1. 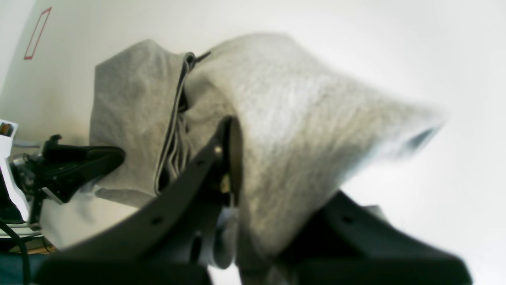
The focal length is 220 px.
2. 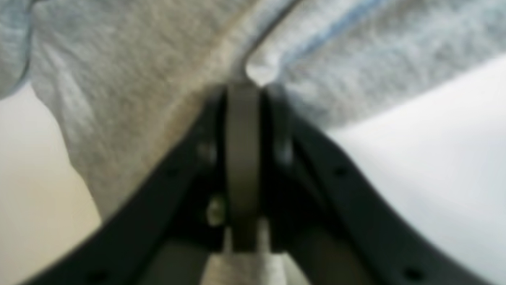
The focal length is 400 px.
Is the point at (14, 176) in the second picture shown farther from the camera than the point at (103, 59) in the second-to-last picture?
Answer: no
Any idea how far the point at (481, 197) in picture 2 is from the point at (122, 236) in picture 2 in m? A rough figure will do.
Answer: 0.08 m
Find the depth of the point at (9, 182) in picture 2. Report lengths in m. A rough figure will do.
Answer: 0.23 m
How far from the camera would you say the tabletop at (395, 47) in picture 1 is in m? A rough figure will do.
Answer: 0.21 m
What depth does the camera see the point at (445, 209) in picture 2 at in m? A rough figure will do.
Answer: 0.09 m
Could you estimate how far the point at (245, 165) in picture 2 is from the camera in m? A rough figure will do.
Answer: 0.09 m
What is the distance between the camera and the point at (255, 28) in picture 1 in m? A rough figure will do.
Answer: 0.28 m
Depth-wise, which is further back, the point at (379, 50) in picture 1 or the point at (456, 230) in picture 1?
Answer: the point at (379, 50) in picture 1
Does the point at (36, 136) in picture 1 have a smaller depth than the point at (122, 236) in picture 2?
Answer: no
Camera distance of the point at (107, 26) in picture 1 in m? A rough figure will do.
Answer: 0.42 m
